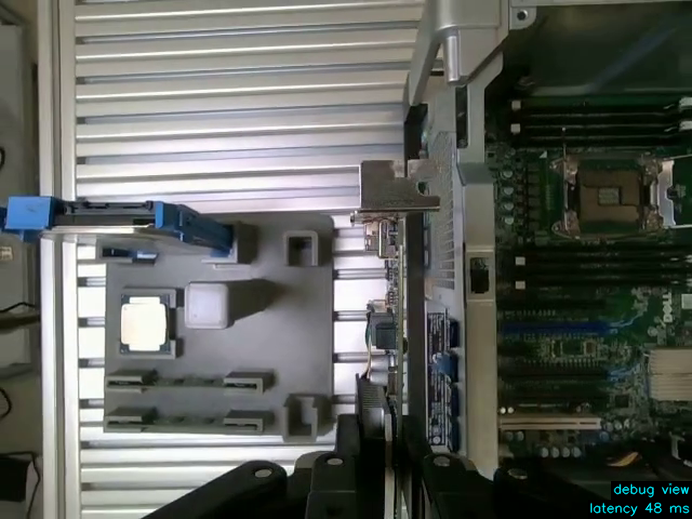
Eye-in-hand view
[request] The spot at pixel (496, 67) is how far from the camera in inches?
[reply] 9.8 inches
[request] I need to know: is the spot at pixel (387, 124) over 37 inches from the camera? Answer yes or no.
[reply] No
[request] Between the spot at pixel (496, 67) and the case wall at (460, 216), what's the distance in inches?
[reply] 3.7 inches
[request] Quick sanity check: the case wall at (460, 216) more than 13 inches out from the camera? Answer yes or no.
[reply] No
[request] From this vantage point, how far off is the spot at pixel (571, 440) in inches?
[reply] 14.5 inches
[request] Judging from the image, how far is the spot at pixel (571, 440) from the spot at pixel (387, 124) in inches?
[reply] 12.9 inches
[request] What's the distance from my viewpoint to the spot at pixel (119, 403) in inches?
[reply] 15.6 inches
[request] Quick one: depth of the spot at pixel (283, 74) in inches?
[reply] 16.0 inches
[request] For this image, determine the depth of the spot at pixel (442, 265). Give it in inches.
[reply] 11.3 inches
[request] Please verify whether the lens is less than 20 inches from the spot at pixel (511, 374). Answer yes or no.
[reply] Yes
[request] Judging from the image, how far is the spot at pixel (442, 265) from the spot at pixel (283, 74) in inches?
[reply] 9.9 inches
